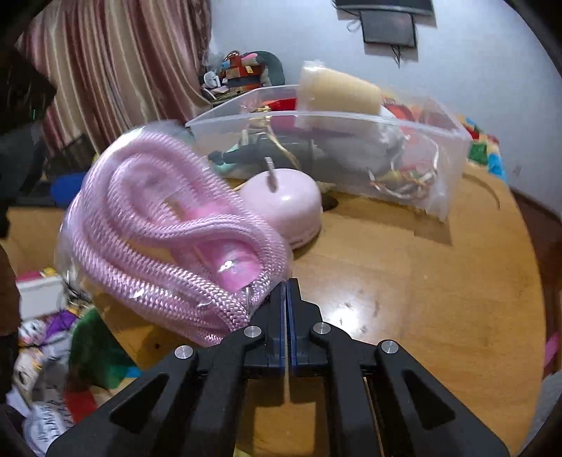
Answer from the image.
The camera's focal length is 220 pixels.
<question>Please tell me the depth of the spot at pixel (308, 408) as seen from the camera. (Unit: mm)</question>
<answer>78 millimetres</answer>
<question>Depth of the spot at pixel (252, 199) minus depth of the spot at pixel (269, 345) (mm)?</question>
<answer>61 millimetres</answer>
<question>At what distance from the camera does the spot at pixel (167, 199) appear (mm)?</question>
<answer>88 millimetres</answer>
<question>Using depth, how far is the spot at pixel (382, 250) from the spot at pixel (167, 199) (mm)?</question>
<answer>131 millimetres</answer>
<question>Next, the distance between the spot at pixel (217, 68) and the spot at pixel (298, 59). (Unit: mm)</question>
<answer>763 millimetres</answer>
